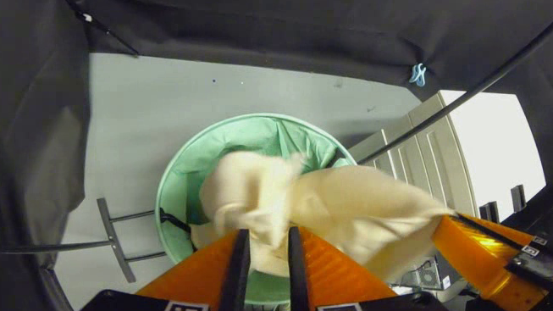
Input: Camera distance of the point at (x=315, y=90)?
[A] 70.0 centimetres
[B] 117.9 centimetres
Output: [B] 117.9 centimetres
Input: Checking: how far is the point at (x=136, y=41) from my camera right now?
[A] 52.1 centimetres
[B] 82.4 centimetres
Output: [B] 82.4 centimetres
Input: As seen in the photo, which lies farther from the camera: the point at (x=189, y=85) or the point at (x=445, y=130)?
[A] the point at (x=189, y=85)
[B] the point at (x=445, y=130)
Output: [A] the point at (x=189, y=85)
